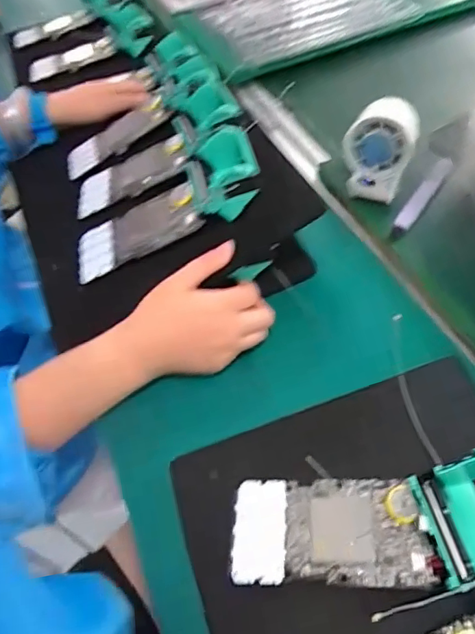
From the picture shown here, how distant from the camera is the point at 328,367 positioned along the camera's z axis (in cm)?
47.8

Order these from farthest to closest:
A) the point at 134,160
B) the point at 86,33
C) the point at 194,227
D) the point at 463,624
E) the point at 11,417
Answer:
the point at 86,33 > the point at 134,160 > the point at 194,227 > the point at 11,417 > the point at 463,624

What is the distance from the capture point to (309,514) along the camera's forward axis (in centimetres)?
35.2

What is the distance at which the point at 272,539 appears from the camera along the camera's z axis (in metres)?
0.347

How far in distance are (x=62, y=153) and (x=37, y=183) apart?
0.057m

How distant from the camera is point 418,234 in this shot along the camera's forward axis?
50.2 centimetres

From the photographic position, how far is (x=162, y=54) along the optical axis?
29.03 inches

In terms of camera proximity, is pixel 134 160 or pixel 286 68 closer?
pixel 134 160

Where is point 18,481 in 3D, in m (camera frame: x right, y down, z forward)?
(-0.165, 0.124, 0.392)

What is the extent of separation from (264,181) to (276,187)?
0.039 ft

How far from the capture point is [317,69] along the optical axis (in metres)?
0.765

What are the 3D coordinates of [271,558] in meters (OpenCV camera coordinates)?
(0.023, 0.159, 0.338)

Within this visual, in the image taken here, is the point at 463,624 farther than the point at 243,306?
No

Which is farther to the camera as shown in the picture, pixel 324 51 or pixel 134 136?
pixel 324 51

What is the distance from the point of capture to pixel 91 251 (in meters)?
0.507

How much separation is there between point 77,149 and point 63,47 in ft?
1.245

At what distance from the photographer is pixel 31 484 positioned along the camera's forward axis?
39.7cm

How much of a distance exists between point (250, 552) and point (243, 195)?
28.2cm

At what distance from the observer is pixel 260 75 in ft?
2.440

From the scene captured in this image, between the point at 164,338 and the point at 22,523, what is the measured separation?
0.181 meters

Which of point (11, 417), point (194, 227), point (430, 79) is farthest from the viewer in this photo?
point (430, 79)

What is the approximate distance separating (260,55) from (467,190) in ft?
1.410

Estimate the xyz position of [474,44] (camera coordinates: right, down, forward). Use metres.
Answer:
(0.363, -0.418, 0.755)
